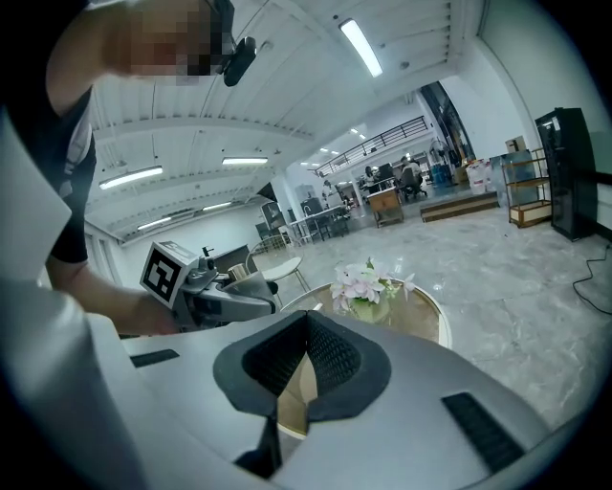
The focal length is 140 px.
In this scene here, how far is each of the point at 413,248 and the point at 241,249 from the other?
2182 millimetres

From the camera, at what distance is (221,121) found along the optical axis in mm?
1811

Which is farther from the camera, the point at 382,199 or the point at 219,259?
the point at 382,199

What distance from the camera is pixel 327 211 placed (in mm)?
3803

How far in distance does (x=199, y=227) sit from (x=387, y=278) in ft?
20.630

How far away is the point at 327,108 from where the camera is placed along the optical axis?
2533 millimetres

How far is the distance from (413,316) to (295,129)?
12.526 feet

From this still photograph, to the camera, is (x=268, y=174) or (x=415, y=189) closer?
(x=415, y=189)

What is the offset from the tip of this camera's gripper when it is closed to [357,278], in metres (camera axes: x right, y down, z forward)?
(0.135, 0.044, 0.235)

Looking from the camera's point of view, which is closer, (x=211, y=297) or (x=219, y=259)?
(x=211, y=297)

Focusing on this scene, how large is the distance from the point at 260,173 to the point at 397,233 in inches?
176.68

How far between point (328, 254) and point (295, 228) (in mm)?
2360

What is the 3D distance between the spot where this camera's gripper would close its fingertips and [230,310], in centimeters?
9.7

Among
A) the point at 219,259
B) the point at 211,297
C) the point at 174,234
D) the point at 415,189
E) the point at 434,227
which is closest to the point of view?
the point at 211,297

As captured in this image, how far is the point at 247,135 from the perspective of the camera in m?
2.584

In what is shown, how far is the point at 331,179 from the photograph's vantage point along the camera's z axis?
4897mm

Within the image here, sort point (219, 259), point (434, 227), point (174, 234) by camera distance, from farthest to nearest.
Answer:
1. point (174, 234)
2. point (434, 227)
3. point (219, 259)

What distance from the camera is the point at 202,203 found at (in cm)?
458.2

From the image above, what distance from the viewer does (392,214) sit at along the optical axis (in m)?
3.072

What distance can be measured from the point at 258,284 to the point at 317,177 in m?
5.333

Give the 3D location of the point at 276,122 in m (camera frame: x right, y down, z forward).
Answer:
(-0.617, -2.488, 2.564)

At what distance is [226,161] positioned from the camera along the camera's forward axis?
8.924 ft

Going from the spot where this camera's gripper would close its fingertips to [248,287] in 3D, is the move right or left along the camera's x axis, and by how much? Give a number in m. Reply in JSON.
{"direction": "left", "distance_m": 0.072}

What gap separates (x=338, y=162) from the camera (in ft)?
15.834

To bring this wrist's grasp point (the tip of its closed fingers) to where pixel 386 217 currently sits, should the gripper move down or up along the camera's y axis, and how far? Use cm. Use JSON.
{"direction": "up", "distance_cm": 57.0}

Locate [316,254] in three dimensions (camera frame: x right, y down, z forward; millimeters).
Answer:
(224, 323, 3102)

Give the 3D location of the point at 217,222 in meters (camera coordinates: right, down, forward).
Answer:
(-3.464, -0.656, 5.133)
